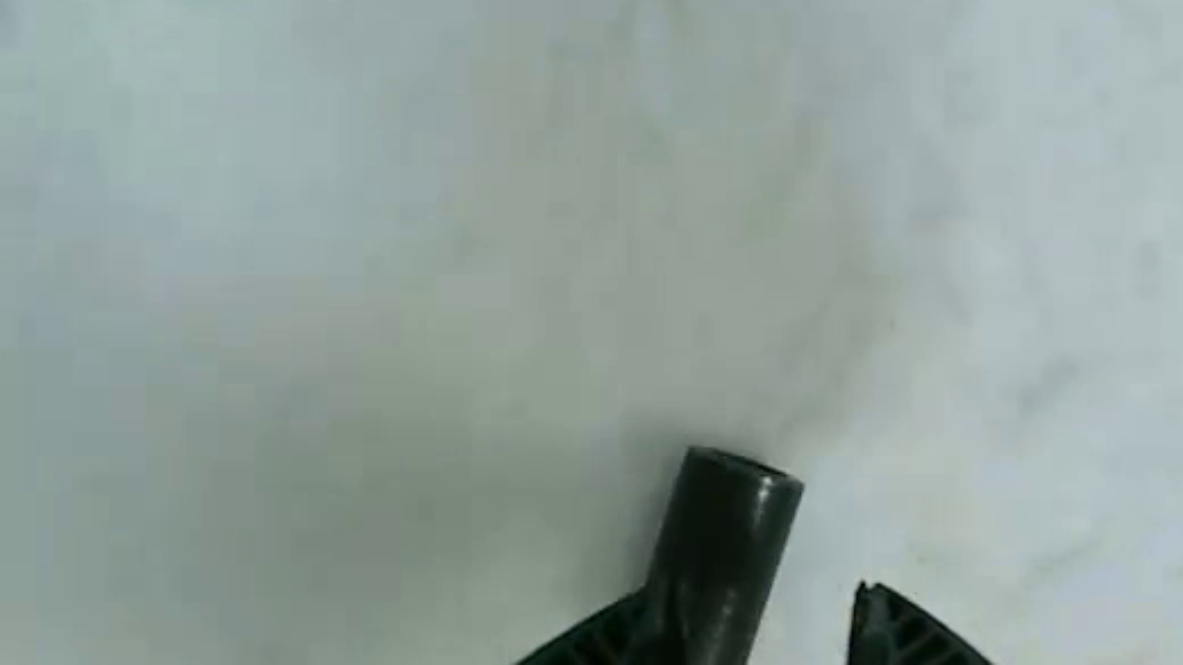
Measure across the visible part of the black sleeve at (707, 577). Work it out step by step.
Physical span ≈ 1.7 cm
Edge pixels: (654, 560), (768, 598)
Span in the image = √((768 − 654)² + (598 − 560)²) = 120 px
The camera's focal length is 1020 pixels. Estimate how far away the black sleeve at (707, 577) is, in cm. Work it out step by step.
Depth = focal length × physical span / span in the image = 1020 × 1.7 / 120 = 14.4 cm
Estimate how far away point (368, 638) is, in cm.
15.7
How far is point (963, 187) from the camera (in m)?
0.156
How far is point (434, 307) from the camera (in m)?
0.152
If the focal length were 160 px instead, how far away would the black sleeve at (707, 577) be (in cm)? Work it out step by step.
Depth = focal length × physical span / span in the image = 160 × 1.7 / 120 = 2.3 cm
